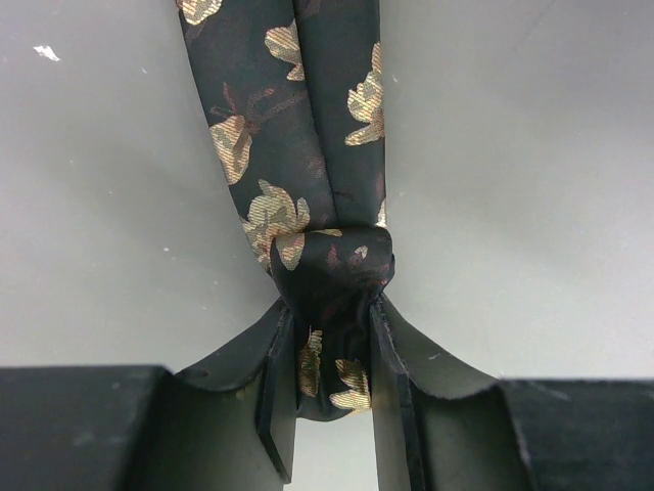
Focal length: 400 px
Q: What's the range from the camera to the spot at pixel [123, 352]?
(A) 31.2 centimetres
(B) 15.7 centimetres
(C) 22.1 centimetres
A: B
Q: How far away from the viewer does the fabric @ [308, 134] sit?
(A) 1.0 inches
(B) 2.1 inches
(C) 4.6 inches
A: C
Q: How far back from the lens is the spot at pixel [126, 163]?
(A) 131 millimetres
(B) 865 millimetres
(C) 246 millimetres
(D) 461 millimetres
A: A
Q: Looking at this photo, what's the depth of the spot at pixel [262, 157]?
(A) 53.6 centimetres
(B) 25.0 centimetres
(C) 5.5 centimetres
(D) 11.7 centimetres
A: D
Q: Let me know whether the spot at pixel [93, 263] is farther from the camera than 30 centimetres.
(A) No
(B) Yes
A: A
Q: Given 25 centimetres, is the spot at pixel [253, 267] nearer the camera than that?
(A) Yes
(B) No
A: A
